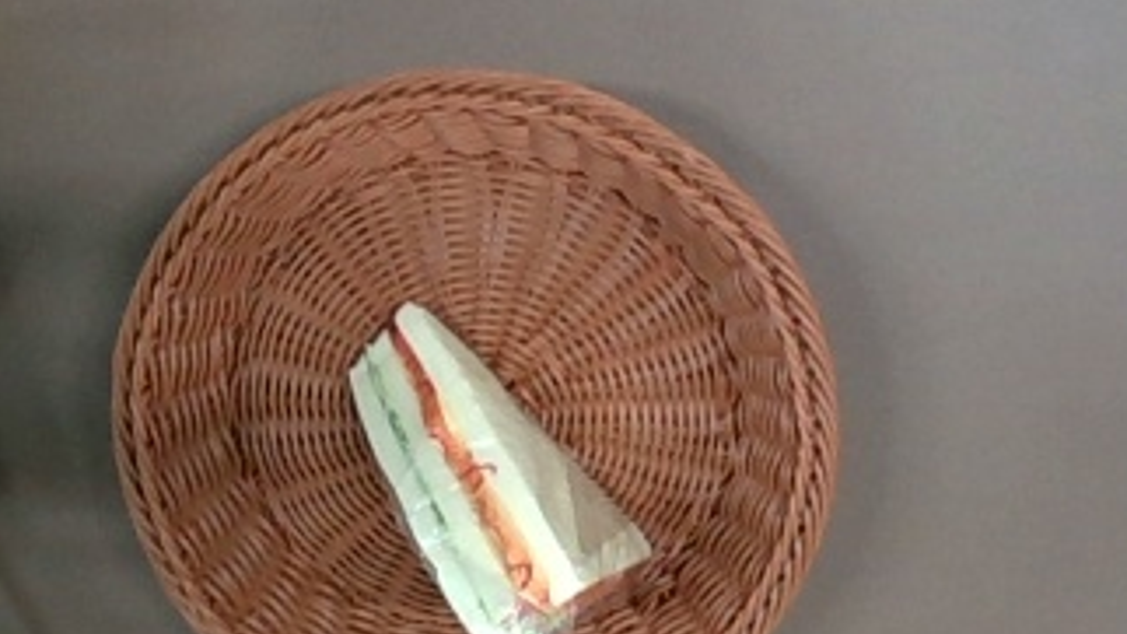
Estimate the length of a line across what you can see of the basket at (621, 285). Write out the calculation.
Actual size ≈ 28.8 cm
Opposite edges: (117, 420), (834, 420)
Size in pixels = 834 - 117 = 717 px
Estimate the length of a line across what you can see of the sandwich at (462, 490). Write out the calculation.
Actual size ≈ 6.6 cm
Opposite edges: (413, 536), (536, 421)
Size in pixels = sqrt((536 - 413)^2 + (536 - 421)^2) = 168 px
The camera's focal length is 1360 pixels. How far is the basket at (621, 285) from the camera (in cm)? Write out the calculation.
Distance from the camera = focal length * actual size / size in pixels = 1360 * 28.8 / 717 = 54.6 cm
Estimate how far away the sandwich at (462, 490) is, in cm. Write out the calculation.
Distance from the camera = focal length * actual size / size in pixels = 1360 * 6.6 / 168 = 53.4 cm
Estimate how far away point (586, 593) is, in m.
0.494
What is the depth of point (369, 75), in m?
0.572
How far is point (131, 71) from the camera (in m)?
0.578
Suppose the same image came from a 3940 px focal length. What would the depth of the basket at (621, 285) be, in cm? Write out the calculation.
Distance from the camera = focal length * actual size / size in pixels = 3940 * 28.8 / 717 = 158.3 cm
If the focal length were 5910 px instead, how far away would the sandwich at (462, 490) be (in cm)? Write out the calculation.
Distance from the camera = focal length * actual size / size in pixels = 5910 * 6.6 / 168 = 232.2 cm
